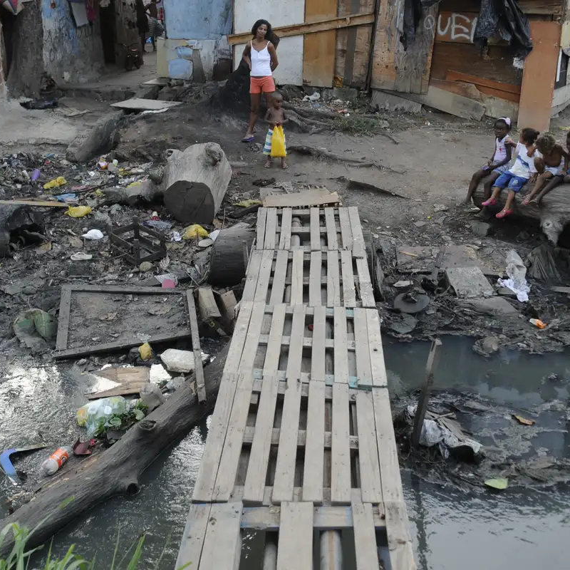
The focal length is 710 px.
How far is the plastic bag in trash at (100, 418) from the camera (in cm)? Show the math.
Opposite edges: (86, 434), (127, 400)
Physical span ≈ 33.2 cm
Span in the image = √((127 − 86)² + (434 − 400)²) = 53 px
Distance from the camera = focal length × physical span ÷ span in the image = 710 × 33.2 ÷ 53 = 444.8 cm
